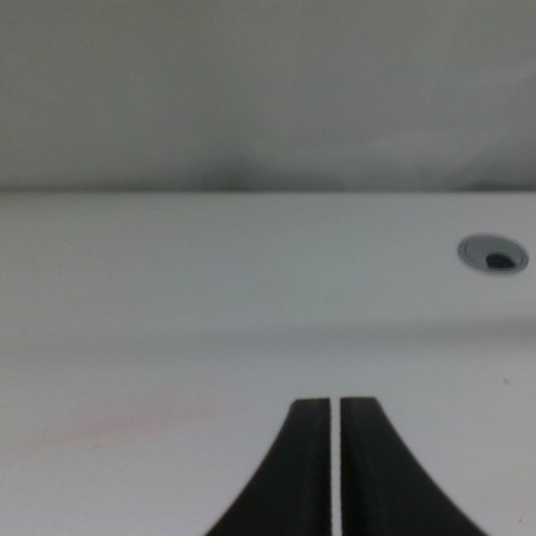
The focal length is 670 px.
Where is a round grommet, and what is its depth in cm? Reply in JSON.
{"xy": [495, 255], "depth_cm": 54.7}
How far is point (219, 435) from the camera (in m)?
0.387
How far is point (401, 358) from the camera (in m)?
0.445
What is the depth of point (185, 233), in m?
0.554
